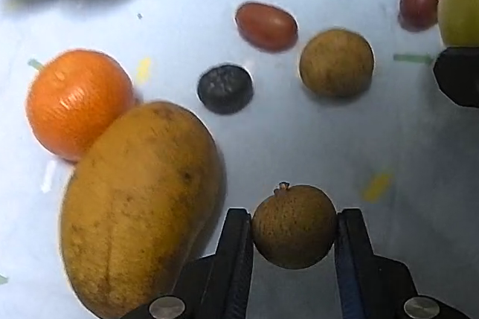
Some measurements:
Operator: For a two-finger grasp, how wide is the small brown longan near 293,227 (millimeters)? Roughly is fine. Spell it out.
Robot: Twenty-two millimetres
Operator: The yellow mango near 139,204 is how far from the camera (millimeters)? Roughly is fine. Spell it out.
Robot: One hundred twenty-six millimetres
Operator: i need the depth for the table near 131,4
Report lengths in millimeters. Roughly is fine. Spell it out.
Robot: Two hundred twenty-five millimetres
